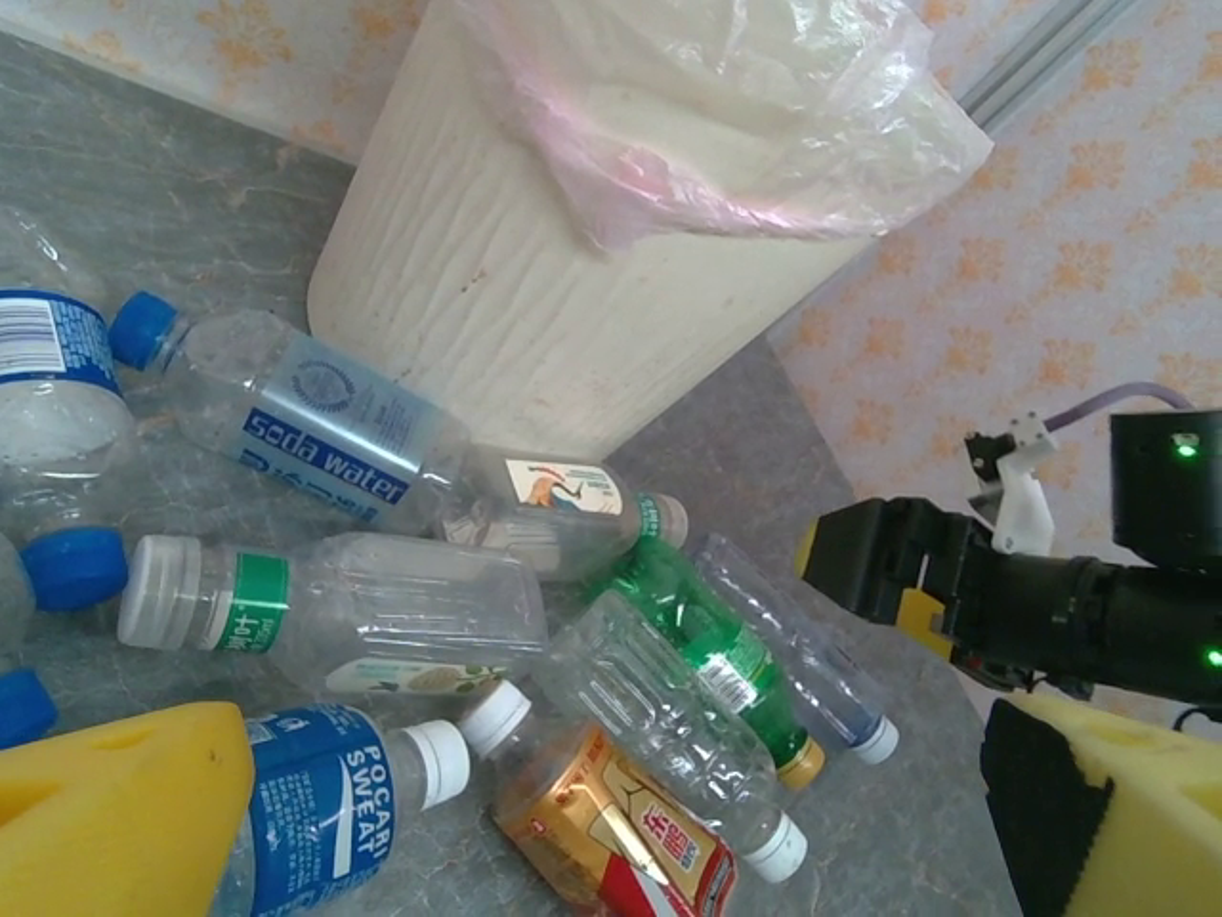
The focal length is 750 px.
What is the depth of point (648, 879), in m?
0.293
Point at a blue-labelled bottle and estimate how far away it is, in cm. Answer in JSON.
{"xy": [260, 392], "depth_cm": 31.9}
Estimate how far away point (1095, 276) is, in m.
0.694
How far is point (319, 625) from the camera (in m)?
0.280
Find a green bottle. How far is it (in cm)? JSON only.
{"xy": [655, 577], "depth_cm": 41.5}
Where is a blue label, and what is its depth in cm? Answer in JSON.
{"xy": [52, 339], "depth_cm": 27.0}
